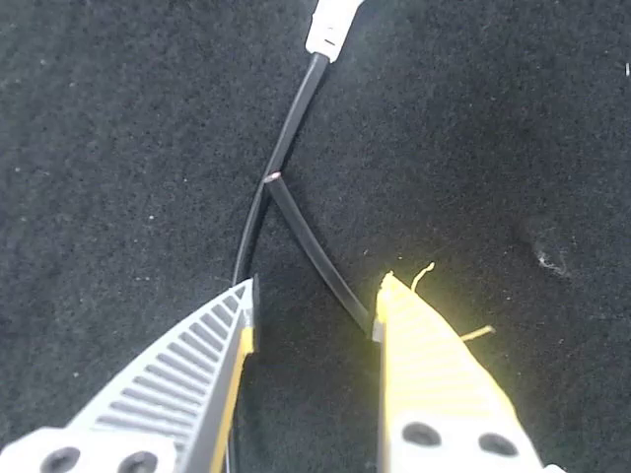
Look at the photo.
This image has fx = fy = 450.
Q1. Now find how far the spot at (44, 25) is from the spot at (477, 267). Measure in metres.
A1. 0.142 m

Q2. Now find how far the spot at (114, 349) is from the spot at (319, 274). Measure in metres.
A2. 0.062 m

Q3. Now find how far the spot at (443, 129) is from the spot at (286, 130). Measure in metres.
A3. 0.049 m

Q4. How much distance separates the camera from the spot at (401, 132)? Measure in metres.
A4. 0.137 m

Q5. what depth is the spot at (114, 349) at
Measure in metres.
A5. 0.126 m

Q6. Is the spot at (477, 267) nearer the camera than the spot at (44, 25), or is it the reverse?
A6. the spot at (44, 25)

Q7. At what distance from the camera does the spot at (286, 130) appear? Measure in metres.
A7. 0.129 m

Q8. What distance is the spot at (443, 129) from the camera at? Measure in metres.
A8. 0.139 m

